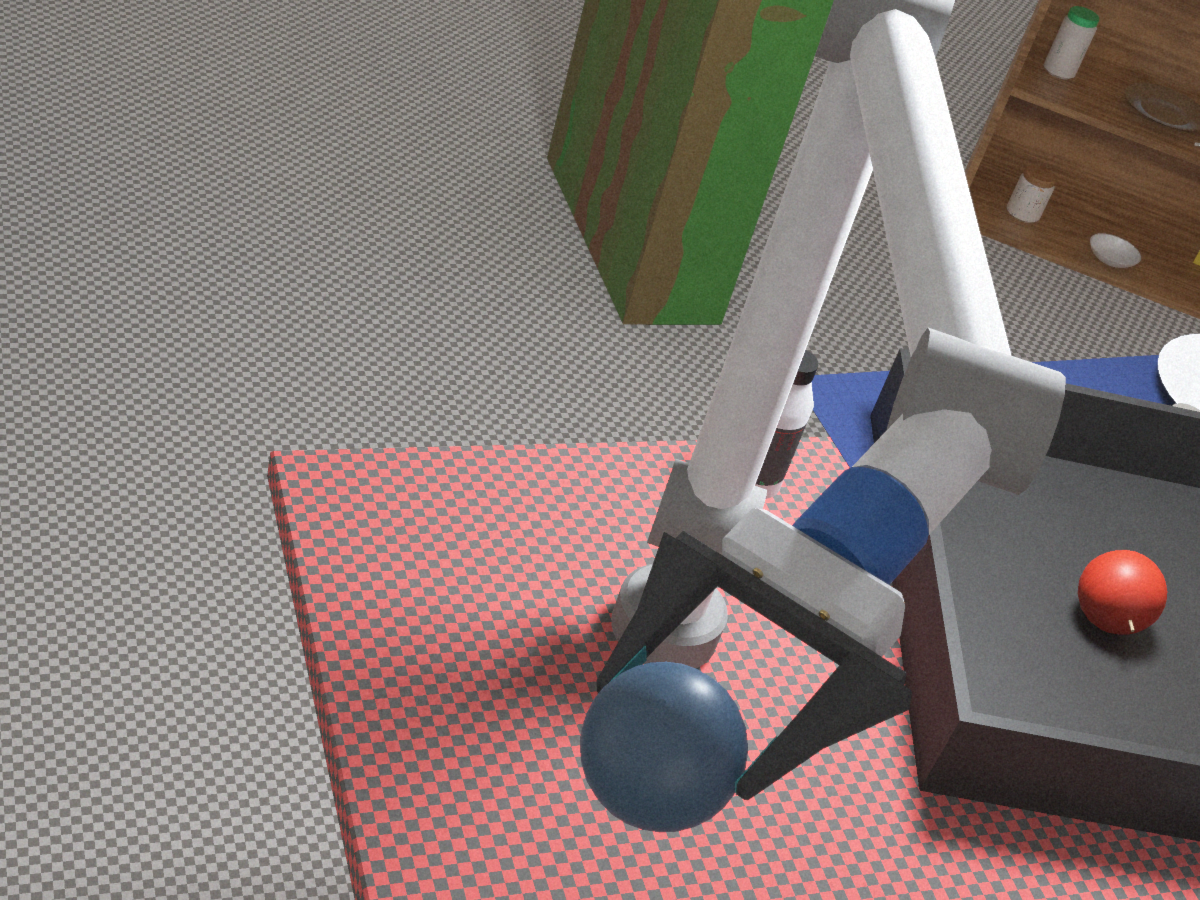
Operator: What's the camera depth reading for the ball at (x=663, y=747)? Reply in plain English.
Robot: The ball at (x=663, y=747) has a depth from the camera of 0.6 m.
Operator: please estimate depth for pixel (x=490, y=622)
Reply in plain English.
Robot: From where the picture was taken, pixel (x=490, y=622) is about 1.2 m away.
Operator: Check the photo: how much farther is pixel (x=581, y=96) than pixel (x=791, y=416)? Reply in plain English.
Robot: From the camera, pixel (x=581, y=96) is more distant than pixel (x=791, y=416) by 1.6 m.
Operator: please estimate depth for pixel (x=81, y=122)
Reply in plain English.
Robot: The camera sees pixel (x=81, y=122) at a depth of 2.8 m.
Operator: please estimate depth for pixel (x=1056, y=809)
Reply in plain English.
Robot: From the lens, pixel (x=1056, y=809) is about 1.1 m away.
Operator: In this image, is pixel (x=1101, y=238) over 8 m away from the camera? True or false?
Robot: false
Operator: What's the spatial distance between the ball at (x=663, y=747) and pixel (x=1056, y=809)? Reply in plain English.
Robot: The ball at (x=663, y=747) and pixel (x=1056, y=809) sit about 0.6 m from each other.
